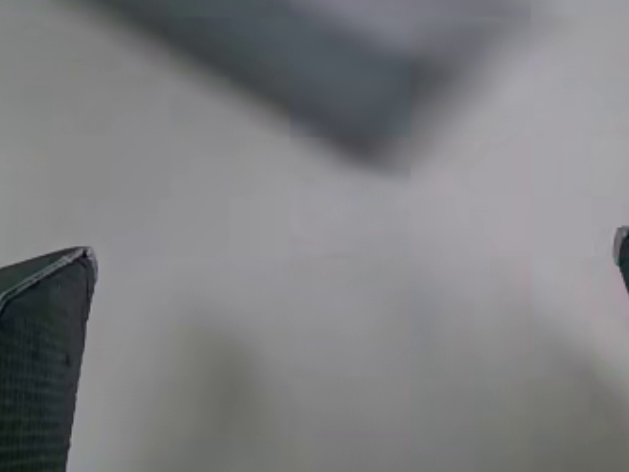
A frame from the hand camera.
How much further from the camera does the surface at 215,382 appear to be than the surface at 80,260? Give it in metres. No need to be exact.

about 0.06 meters

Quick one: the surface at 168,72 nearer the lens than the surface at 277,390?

nope

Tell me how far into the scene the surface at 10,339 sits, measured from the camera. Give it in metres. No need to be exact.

about 0.07 meters

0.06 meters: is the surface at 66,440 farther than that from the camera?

yep

